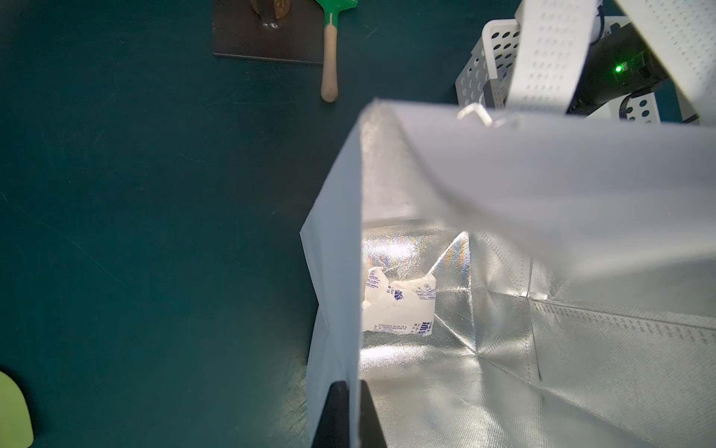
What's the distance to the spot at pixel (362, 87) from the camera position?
roughly 33.9 cm

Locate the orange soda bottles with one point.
no orange soda bottles visible

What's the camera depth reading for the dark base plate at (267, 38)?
roughly 32.2 cm

